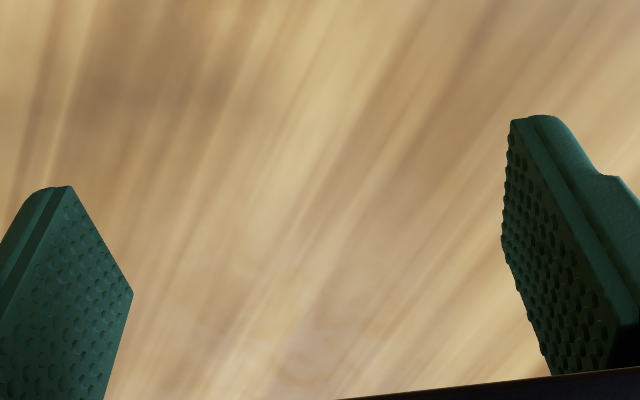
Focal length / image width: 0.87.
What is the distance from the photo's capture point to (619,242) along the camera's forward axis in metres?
0.085

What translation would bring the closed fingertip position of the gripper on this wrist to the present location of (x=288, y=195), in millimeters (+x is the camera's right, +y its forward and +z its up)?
(-9, 106, 6)

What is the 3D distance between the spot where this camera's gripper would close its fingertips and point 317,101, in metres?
0.095

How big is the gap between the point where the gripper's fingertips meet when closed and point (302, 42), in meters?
0.096

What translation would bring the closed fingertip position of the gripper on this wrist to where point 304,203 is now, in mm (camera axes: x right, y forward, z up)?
(-2, 108, 2)

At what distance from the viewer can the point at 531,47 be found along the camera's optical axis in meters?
0.204

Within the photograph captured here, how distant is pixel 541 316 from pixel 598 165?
14.0 centimetres

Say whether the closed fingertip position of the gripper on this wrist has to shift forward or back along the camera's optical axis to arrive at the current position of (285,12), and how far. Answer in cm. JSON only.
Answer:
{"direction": "forward", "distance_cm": 6.8}

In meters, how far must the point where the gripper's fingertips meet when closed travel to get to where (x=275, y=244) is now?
0.121

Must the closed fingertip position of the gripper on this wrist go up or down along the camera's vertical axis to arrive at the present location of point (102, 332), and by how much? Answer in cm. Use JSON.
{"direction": "down", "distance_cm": 2.6}

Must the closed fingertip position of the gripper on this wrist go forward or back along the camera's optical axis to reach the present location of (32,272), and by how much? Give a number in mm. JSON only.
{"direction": "back", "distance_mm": 27}

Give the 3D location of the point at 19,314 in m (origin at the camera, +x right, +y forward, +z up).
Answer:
(-0.054, 0.099, -0.020)

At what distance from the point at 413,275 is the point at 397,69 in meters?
0.098

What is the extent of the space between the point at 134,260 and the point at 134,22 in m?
0.109

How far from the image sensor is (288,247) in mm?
251

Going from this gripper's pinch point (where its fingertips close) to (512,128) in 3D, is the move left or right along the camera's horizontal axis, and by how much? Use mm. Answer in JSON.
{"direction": "right", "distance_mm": 44}

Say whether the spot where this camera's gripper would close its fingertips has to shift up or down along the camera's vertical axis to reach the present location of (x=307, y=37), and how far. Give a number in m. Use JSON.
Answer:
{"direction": "up", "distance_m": 0.063}

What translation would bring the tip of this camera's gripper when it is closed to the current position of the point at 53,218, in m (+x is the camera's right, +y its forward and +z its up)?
(-0.050, -0.017, 0.000)

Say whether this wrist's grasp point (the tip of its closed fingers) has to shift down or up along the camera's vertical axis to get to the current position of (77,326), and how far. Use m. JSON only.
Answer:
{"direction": "down", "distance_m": 0.023}

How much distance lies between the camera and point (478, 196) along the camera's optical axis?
0.236m
